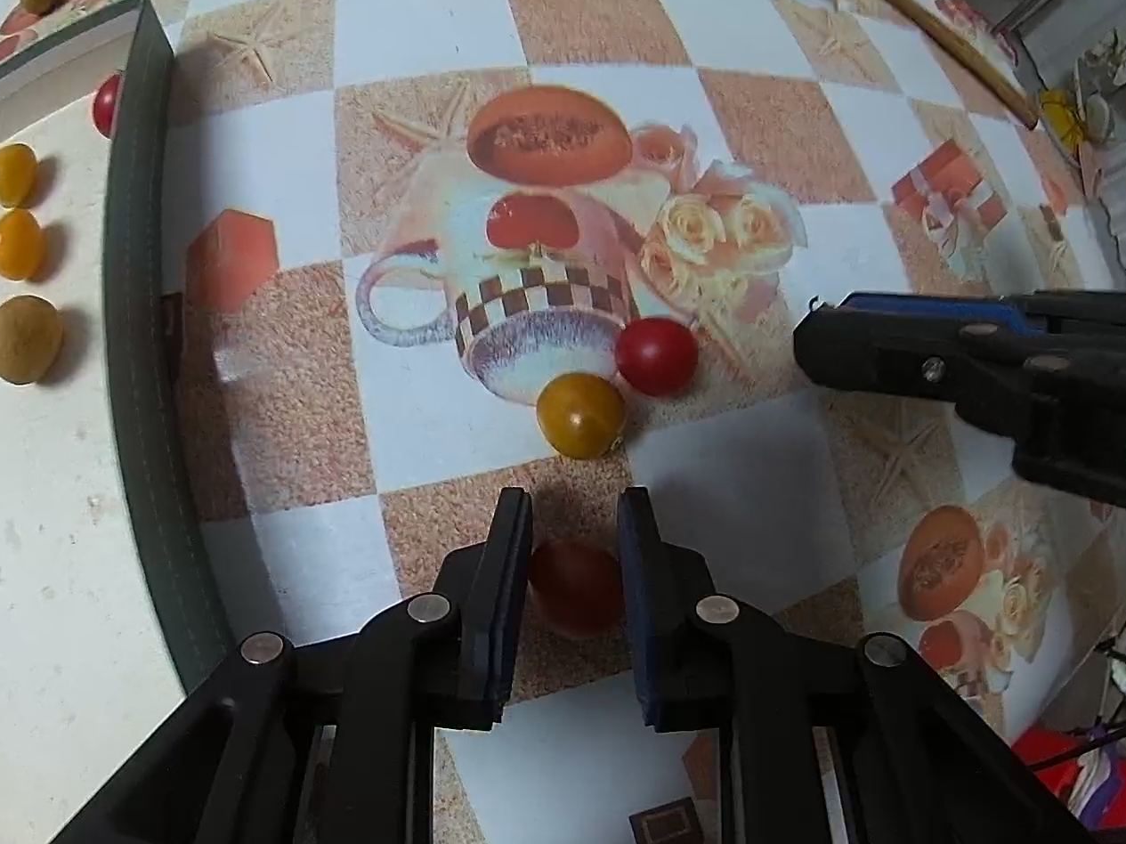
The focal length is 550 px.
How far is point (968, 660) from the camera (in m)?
0.154
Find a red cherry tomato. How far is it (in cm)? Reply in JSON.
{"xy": [656, 351], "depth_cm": 13.8}
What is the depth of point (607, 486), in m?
0.142
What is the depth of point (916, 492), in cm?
16.5
